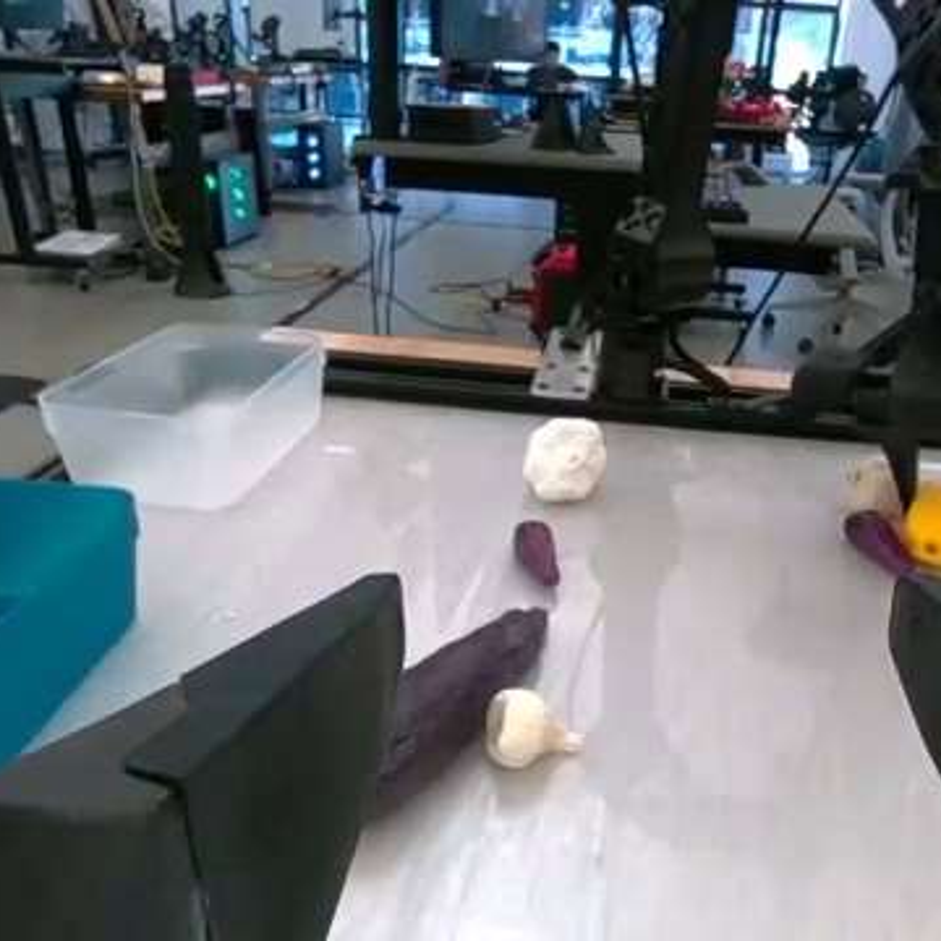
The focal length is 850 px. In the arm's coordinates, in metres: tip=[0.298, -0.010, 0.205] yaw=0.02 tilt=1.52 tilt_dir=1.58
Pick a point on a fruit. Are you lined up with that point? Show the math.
Fruit: at (937, 531)
Where the gripper would land if lowered vertically: below the image
Error right in the image: about 0.218 m
Error up in the image: about 0.359 m
Image right, in the arm's axes = (cos(yaw), sin(yaw)) = (cos(0.02), sin(0.02)) = (1.000, 0.020)
Image up, in the arm's axes = (-sin(yaw), cos(yaw)) = (-0.020, 1.000)
Move = error right * image right + error up * image up = 0.218 * (1.000, 0.020) + 0.359 * (-0.020, 1.000) = (0.211, 0.363) m
Target = tip + move = (0.298, -0.010) + (0.211, 0.363) = (0.509, 0.353) m
Distance to move = sqrt(0.211^2 + 0.363^2) = 0.420 m
Lined up (within 0.02 m)? 0.420 >= 0.02, so no
